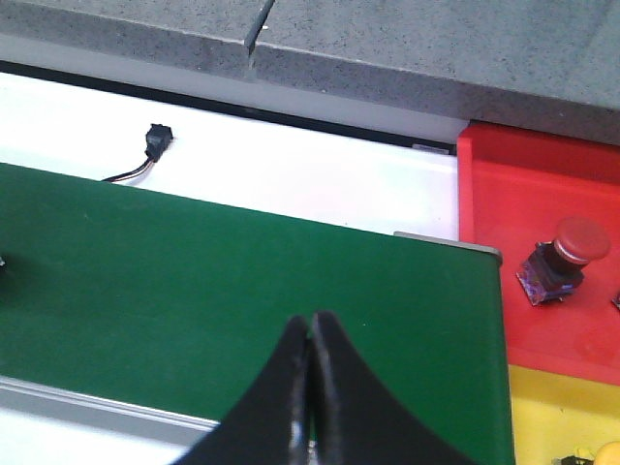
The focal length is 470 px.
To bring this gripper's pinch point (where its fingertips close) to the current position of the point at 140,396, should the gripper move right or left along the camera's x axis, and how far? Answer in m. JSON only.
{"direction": "left", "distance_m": 0.097}

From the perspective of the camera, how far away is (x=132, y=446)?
313mm

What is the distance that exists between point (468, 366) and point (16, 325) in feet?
0.894

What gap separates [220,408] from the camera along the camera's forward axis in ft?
0.871

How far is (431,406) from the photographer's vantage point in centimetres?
27.5

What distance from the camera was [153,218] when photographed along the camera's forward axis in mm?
340

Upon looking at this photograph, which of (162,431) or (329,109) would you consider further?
(329,109)

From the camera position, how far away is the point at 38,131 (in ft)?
1.552

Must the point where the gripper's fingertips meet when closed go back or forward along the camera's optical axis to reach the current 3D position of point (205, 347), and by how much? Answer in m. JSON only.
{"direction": "forward", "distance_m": 0.169}

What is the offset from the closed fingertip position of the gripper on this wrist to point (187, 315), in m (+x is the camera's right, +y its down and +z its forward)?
(-0.080, 0.027, 0.181)

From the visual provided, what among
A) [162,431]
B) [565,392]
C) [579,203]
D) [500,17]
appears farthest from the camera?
[500,17]

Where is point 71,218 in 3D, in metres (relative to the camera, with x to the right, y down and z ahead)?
(-0.170, -0.003, 0.335)

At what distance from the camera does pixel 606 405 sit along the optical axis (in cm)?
33.5

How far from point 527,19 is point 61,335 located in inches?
20.31

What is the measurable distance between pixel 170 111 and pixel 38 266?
245mm

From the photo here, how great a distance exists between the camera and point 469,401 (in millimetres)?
278

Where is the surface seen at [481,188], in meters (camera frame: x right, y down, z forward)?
(0.167, -0.033, 0.472)

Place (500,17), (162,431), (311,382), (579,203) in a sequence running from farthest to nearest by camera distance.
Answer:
1. (500,17)
2. (579,203)
3. (162,431)
4. (311,382)

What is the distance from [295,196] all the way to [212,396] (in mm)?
224

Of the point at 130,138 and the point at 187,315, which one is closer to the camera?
the point at 187,315

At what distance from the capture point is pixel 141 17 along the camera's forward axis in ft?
1.470

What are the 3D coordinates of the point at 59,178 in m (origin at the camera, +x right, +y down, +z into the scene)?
(-0.188, -0.032, 0.354)

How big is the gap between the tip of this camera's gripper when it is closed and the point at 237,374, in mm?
176

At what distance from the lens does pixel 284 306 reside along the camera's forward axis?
306 millimetres

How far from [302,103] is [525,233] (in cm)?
25.3

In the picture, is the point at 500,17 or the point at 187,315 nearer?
the point at 187,315

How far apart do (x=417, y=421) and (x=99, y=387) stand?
24.7 centimetres
